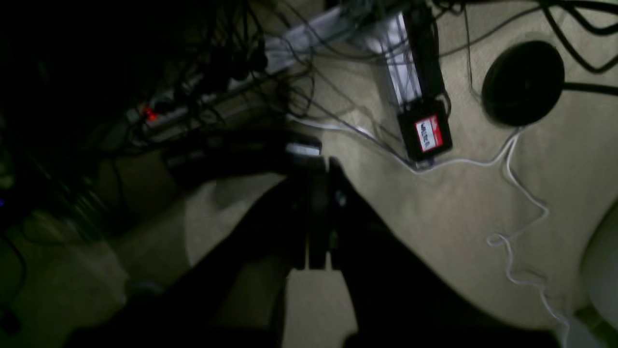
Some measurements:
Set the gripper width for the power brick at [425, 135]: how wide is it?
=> About 97 mm
